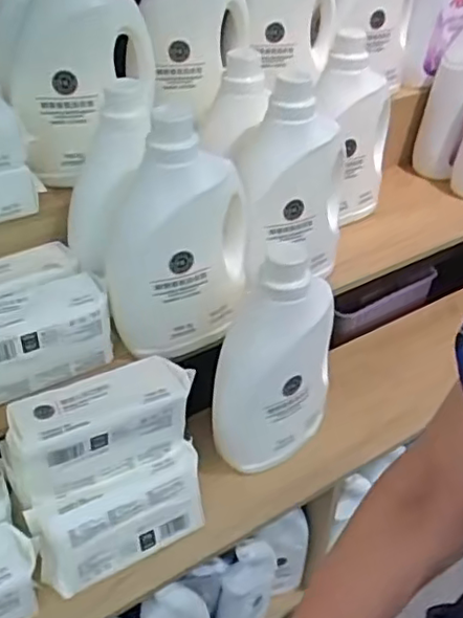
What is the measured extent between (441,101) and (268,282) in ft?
2.53

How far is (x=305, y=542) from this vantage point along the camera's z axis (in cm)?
96.7

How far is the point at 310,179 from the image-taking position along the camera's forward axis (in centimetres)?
87.5

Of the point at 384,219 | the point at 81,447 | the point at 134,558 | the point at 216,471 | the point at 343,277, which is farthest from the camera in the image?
the point at 384,219

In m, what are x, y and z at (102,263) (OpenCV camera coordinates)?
(-0.161, -0.057, 0.794)

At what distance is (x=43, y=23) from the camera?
82.2 centimetres

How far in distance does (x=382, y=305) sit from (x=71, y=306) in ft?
2.27

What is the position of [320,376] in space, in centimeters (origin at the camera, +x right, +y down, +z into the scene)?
(11.5, 8.8, 84.0)

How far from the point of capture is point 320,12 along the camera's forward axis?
3.685 feet

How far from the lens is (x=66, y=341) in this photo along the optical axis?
768 mm

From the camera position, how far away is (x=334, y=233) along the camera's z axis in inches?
38.29

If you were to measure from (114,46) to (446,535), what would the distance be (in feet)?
2.42

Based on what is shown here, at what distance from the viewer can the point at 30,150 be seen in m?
0.81

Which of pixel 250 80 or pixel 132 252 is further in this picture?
pixel 250 80

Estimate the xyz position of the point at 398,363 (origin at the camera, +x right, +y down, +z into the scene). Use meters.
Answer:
(0.281, 0.092, 1.088)

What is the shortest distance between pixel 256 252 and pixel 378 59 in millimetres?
550

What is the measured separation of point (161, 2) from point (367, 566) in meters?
0.79

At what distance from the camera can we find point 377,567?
45.2 centimetres

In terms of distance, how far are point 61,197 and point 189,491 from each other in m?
0.42

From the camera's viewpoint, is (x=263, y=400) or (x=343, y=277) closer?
(x=263, y=400)

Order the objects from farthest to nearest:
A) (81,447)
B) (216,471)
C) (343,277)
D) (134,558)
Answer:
(343,277), (216,471), (134,558), (81,447)

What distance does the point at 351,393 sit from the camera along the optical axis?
1006 mm

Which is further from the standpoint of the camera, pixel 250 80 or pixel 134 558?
pixel 250 80
